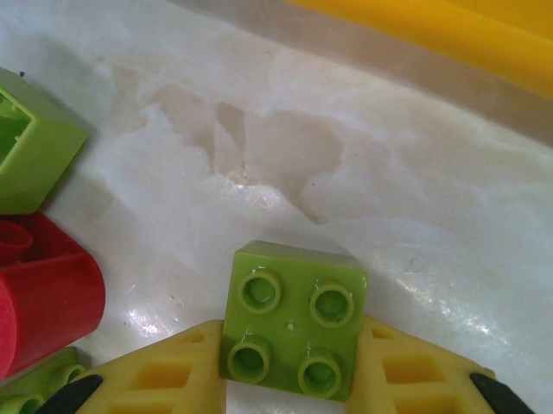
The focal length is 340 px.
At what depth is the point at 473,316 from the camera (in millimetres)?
93

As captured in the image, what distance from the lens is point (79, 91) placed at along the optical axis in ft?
0.353

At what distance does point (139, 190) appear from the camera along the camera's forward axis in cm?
10.5

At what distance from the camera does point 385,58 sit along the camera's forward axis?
95 mm

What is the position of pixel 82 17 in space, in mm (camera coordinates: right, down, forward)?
(-62, -62, 107)

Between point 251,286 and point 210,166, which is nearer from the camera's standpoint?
point 251,286

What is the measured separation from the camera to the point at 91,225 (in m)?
0.107

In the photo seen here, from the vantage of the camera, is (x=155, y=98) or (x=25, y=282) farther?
(x=155, y=98)

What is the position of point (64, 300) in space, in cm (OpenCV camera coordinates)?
(-5.7, 2.4, 9.0)

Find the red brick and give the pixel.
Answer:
(43, 302)

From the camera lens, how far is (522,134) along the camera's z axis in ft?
0.298

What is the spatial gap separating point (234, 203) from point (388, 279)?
0.162 feet

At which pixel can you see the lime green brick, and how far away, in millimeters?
(294, 323), 79 millimeters

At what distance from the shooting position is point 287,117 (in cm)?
9.9

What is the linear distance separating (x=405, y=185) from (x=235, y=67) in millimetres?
60

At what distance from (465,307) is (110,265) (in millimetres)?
106

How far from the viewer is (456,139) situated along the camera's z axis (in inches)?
3.66

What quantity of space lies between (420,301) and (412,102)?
56mm
